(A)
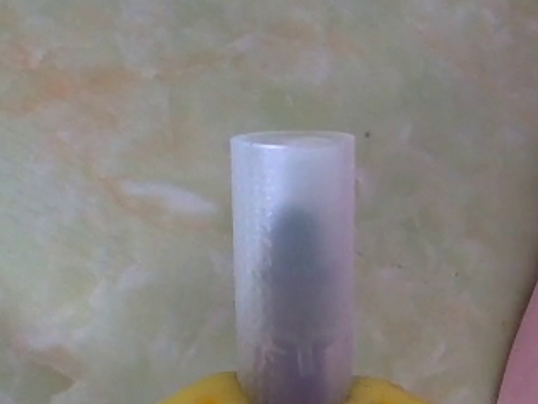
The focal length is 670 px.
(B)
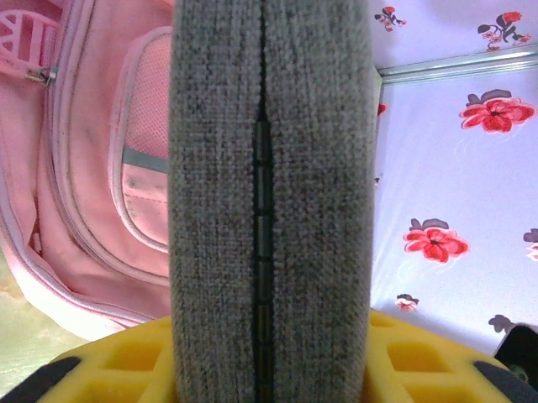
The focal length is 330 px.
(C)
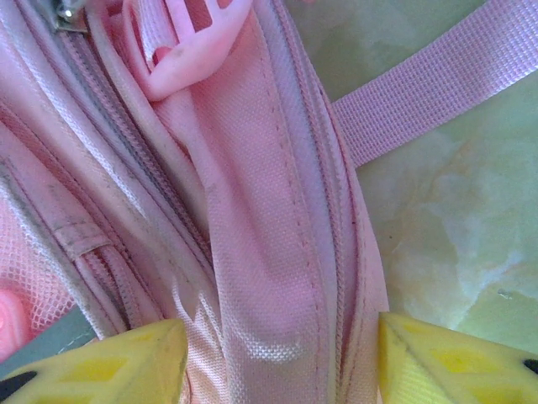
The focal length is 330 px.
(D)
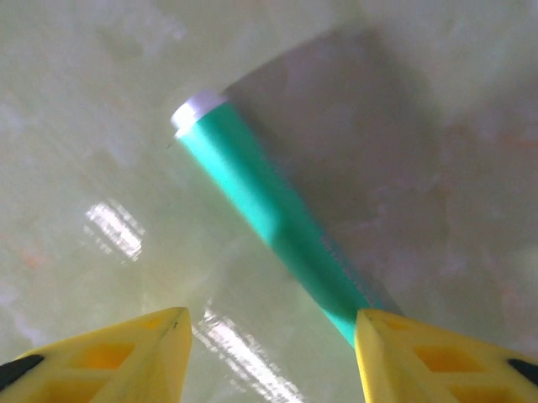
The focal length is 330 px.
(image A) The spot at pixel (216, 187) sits 211 millimetres from the camera.
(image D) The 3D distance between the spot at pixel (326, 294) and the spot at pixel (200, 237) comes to 41 millimetres.
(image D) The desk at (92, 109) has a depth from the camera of 90 millimetres.
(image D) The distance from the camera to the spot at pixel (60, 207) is 95 millimetres.
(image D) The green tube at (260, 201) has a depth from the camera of 87 millimetres.
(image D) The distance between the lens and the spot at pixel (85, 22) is 86 millimetres.
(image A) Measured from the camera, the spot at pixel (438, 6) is 231 millimetres away.
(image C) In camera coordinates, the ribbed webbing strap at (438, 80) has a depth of 108 millimetres.
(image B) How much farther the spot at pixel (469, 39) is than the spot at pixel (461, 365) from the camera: 535 millimetres.
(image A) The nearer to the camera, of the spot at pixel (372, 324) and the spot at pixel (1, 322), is the spot at pixel (1, 322).
